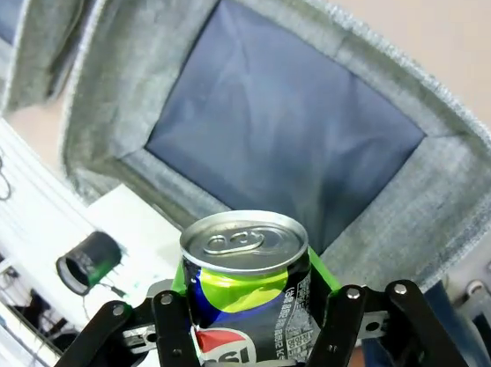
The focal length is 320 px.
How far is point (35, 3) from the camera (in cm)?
19.5
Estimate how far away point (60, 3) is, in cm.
22.2
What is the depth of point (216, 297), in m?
0.11
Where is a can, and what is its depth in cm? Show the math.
Location: (247, 262)
Edge pixels: (187, 292), (309, 283)
Apparent span = sqrt((309 - 187)^2 + (292 - 283)^2) = 122 px
Actual span ≈ 4.6 cm
Distance from the camera = focal length * actual span / apparent span = 320 * 4.6 / 122 = 12.1 cm
